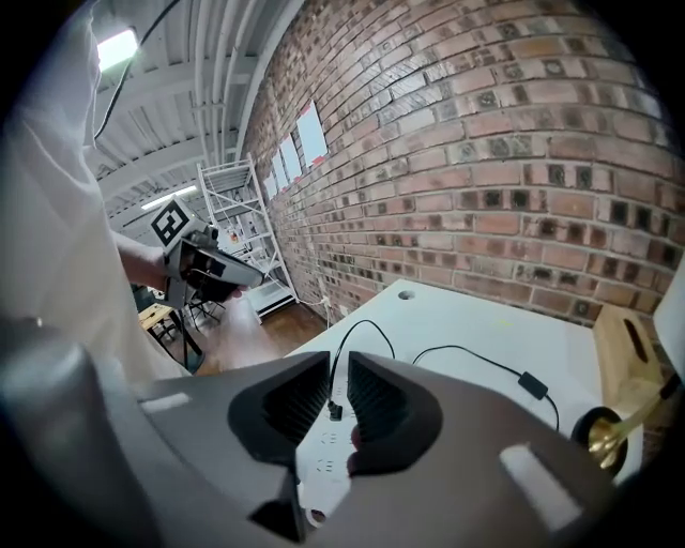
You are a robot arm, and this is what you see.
Is the surface at x=233, y=337 located more distant from the camera compared to the black plug at x=334, y=410? Answer yes or no. Yes
Which is closest to the camera between the surface at x=421, y=295 and the surface at x=452, y=345? the surface at x=452, y=345
Give me the depth of the surface at x=398, y=259. 61.1 cm or so.
